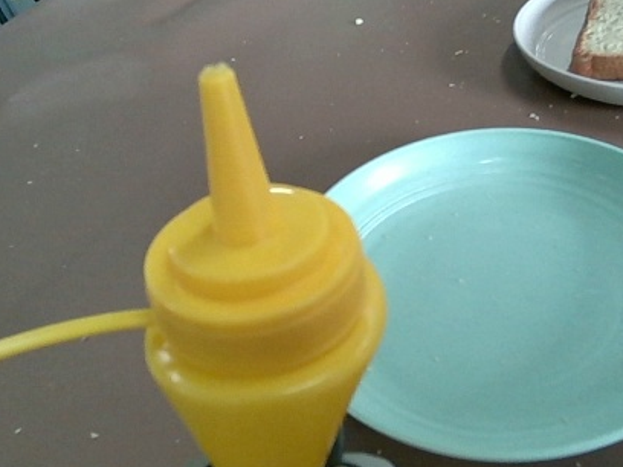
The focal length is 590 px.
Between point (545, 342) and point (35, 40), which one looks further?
point (35, 40)

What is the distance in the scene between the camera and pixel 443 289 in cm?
28.5

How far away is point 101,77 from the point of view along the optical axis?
0.59 meters

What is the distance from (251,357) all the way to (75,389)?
24.7cm

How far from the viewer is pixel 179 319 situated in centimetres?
8.7

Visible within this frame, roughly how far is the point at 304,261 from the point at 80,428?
0.784 feet

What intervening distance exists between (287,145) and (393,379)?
0.713 feet

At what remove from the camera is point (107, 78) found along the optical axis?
583mm

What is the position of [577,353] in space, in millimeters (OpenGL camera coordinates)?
(112, -50, -242)

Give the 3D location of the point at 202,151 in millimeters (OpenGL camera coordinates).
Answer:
(-81, 61, -443)

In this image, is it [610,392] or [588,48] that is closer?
[610,392]

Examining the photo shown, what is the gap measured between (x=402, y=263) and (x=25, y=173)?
333 millimetres

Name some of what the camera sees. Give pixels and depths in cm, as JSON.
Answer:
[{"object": "yellow bottle", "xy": [263, 324], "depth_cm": 8.5}]

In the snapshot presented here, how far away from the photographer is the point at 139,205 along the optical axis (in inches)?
16.13

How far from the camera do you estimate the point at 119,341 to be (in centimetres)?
31.9

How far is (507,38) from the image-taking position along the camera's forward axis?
466mm

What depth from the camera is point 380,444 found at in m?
0.24
